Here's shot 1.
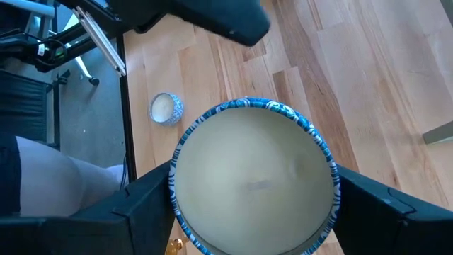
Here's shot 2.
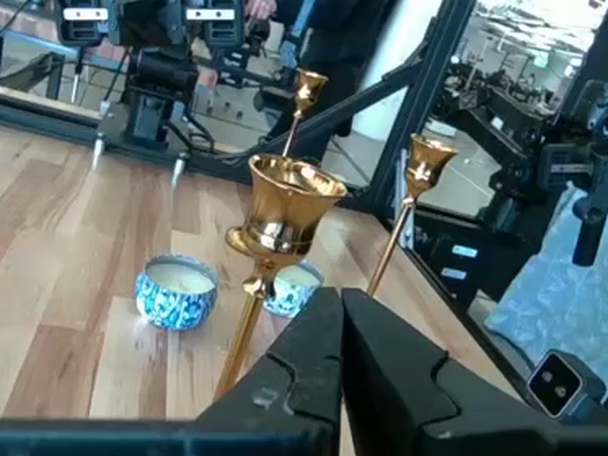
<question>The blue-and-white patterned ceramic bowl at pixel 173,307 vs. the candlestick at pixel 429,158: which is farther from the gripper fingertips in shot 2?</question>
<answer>blue-and-white patterned ceramic bowl</answer>
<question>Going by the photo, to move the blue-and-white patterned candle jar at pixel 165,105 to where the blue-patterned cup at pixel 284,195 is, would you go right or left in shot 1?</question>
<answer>right</answer>
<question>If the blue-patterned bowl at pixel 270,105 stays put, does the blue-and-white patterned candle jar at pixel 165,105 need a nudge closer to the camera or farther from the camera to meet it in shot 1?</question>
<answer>closer</answer>
